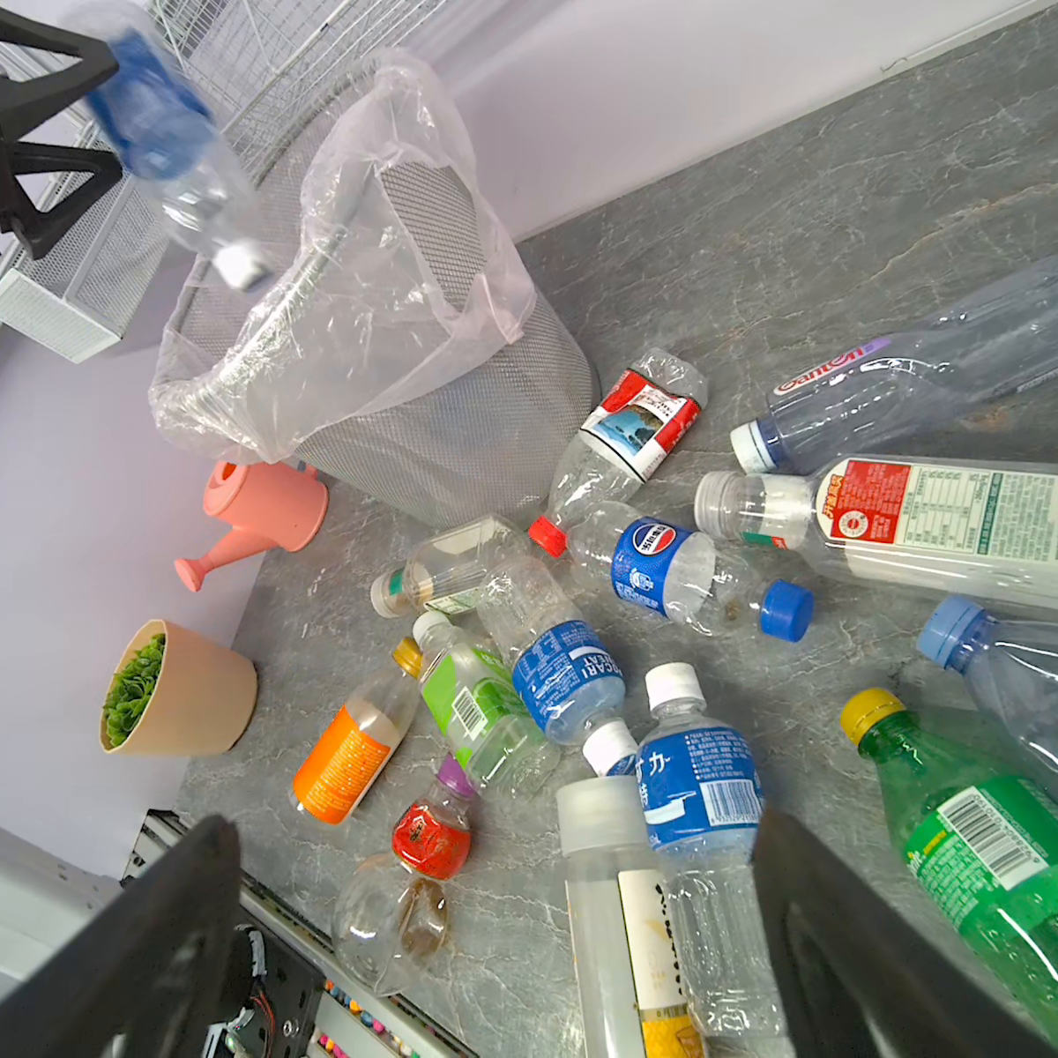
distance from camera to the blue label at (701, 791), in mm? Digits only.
301

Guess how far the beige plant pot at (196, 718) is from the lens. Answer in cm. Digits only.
65

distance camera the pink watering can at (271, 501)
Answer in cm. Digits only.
73

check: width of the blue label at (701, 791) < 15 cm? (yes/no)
yes

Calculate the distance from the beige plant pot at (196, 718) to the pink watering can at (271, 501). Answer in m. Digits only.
0.24

